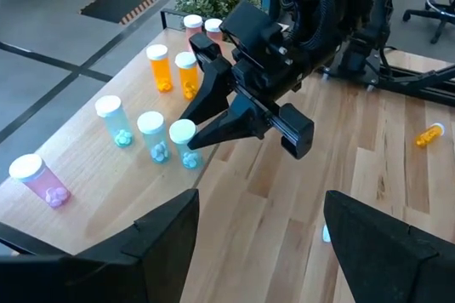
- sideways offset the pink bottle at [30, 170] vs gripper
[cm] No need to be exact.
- It comes to 20 centimetres left.
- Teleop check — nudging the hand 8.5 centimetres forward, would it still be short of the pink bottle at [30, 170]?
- yep
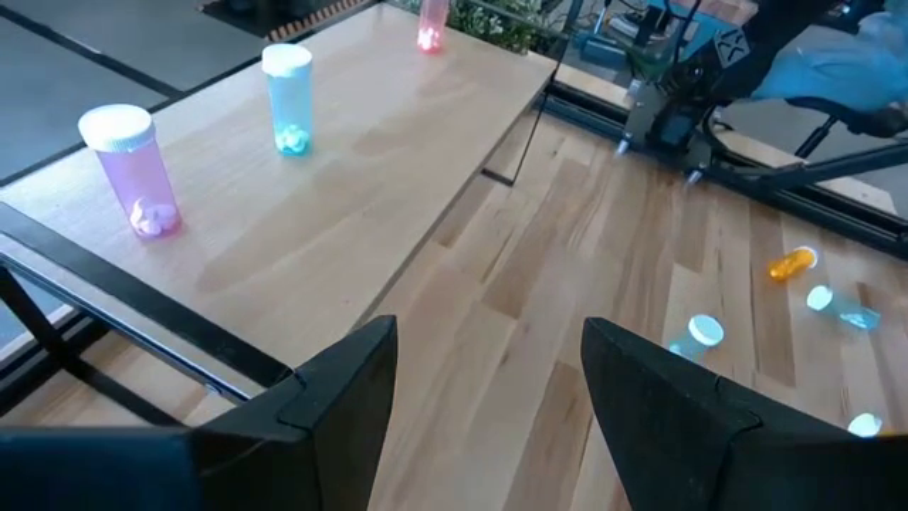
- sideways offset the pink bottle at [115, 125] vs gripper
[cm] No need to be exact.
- It comes to 15 centimetres left.
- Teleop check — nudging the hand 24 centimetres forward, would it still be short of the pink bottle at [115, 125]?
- nope
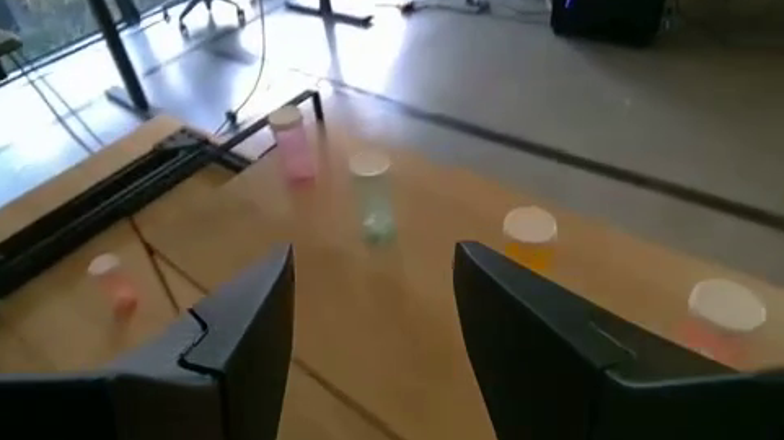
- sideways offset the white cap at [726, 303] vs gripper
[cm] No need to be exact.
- It comes to 16 centimetres right.
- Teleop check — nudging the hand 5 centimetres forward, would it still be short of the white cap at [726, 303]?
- yep
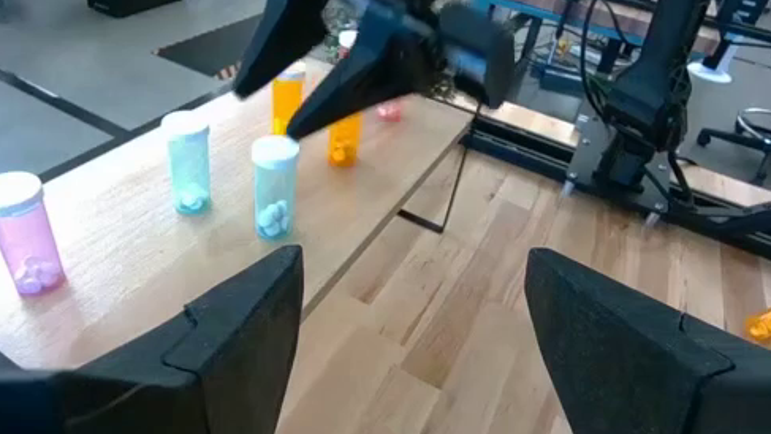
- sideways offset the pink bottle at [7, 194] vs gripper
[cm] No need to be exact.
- It comes to 18 centimetres left.
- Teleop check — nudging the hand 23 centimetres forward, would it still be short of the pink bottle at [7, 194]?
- nope
